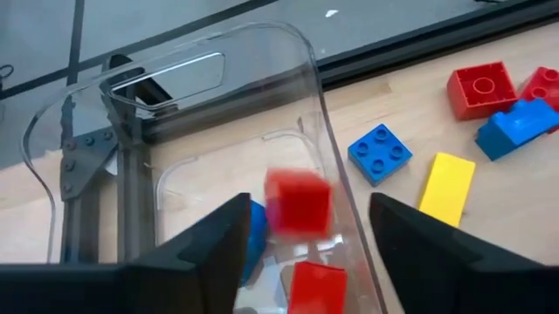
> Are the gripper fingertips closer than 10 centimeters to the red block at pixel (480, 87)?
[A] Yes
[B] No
B
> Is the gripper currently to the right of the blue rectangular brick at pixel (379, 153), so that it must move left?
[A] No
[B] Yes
A
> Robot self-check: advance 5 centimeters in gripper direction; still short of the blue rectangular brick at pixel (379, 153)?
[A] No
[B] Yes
B
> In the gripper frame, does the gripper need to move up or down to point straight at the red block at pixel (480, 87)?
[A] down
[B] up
B
